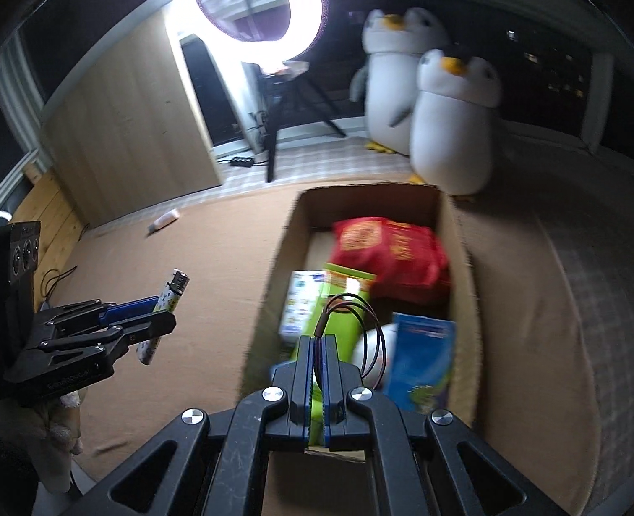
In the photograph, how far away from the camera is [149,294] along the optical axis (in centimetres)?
35.7

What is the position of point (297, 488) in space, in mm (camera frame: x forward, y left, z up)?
(165, 18, -207)

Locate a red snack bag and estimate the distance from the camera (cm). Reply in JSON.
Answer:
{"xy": [393, 254], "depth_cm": 22.9}

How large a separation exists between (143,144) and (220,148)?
0.203 m

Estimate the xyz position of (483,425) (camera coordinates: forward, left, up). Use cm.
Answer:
(16.3, -15.3, -14.9)

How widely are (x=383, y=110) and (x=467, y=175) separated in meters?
0.183

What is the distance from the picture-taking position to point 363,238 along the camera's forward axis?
0.252 metres

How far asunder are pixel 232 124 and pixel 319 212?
0.406 meters

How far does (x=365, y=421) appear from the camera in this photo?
0.067 meters

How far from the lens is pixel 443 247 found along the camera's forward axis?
0.852 feet

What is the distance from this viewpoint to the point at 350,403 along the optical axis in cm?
7.2

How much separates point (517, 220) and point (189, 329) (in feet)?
1.571

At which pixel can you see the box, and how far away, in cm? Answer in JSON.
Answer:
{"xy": [288, 237], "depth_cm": 27.3}

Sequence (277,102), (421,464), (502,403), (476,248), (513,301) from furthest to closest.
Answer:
(277,102) → (476,248) → (513,301) → (502,403) → (421,464)

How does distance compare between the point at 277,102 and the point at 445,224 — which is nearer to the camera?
the point at 445,224

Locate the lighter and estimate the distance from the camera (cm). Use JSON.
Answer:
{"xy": [171, 291], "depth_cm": 17.3}

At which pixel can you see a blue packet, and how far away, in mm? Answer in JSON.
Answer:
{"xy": [421, 354], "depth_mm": 190}

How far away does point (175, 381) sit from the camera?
0.840ft

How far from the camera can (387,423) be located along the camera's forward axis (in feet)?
0.198

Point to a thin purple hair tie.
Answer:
(358, 321)

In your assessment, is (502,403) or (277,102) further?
(277,102)

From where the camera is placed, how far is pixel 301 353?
10.4 centimetres
